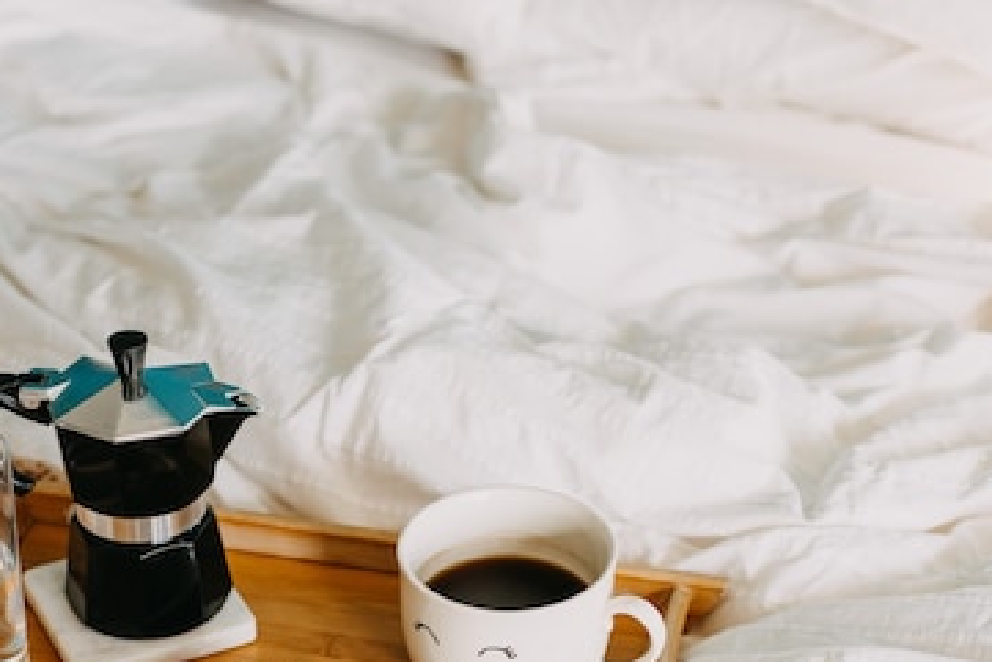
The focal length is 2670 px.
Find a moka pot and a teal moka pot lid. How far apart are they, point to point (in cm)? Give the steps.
Moka pot: at (133, 482), depth ≈ 123.8 cm
Teal moka pot lid: at (133, 396), depth ≈ 121.5 cm
Gap in the image plane ≈ 3.8 cm
Depth gap = 123.8 − 121.5 = 2.3 cm
Distance = √(gap in the image plane² + depth gap²) = √(3.8² + 2.3²) = 4.4 cm
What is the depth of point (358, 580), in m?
1.355
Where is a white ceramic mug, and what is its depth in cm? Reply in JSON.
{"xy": [501, 613], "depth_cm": 120.0}
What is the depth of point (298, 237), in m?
1.542
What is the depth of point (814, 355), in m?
1.511
